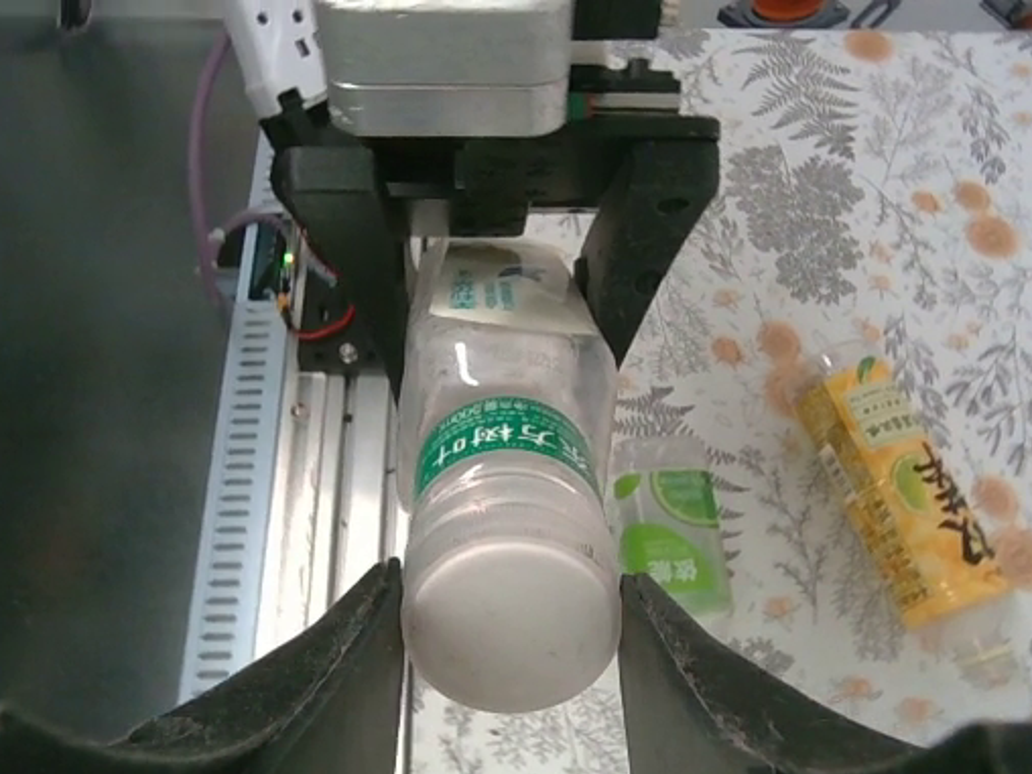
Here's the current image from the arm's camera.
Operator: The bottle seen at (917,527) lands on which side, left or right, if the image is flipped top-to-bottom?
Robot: right
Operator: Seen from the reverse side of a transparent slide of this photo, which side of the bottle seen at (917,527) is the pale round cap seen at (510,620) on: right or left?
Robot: right
